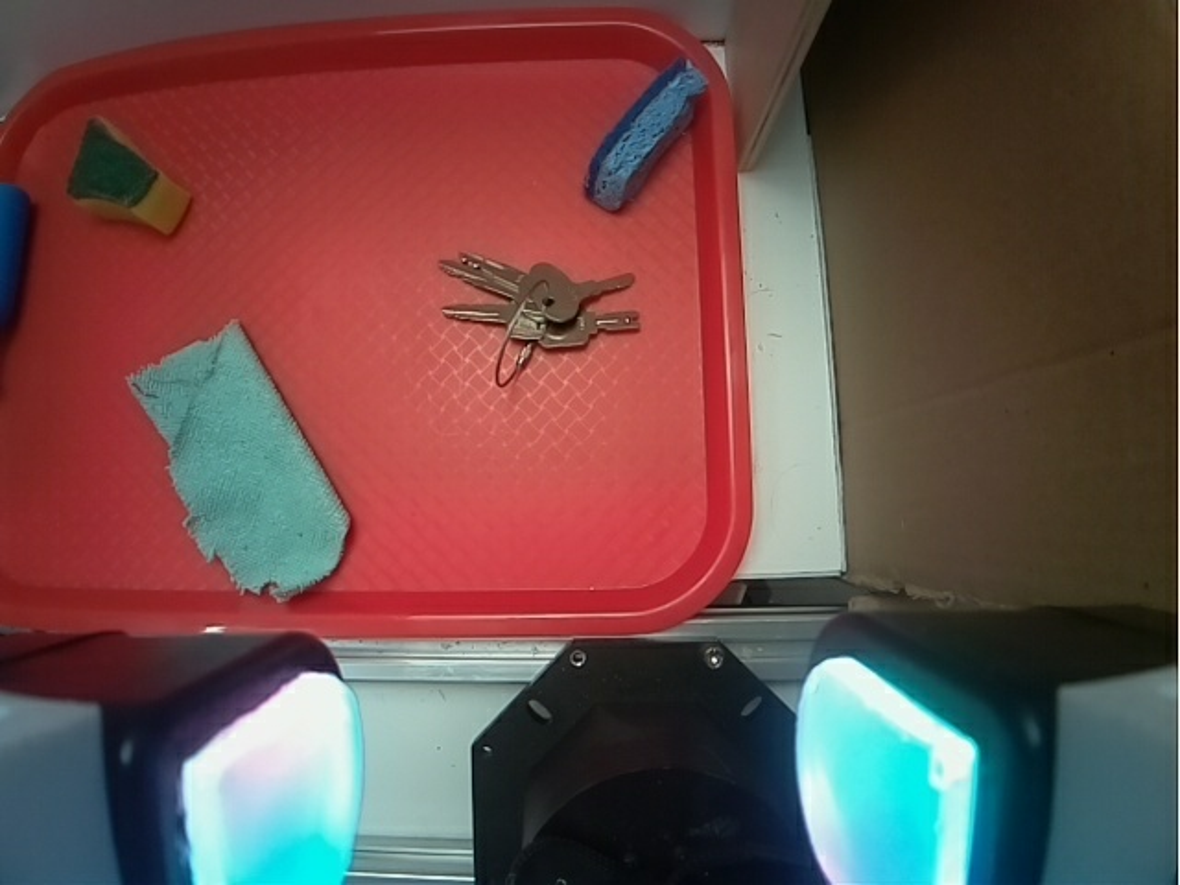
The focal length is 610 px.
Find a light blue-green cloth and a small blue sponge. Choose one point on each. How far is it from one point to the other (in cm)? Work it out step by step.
Light blue-green cloth: pixel (242, 460), depth ≈ 28.0 cm
Small blue sponge: pixel (646, 133), depth ≈ 27.7 cm
Offset across the image ≈ 24.2 cm
Depth offset = 28.0 − 27.7 = 0.3 cm
Distance = √(offset across the image² + depth offset²) = √(24.2² + 0.3²) = 24.2 cm
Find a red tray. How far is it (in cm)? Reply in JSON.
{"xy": [727, 424], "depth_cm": 27.8}
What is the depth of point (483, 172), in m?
0.299
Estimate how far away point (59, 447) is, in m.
0.295
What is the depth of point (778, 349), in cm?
29.2
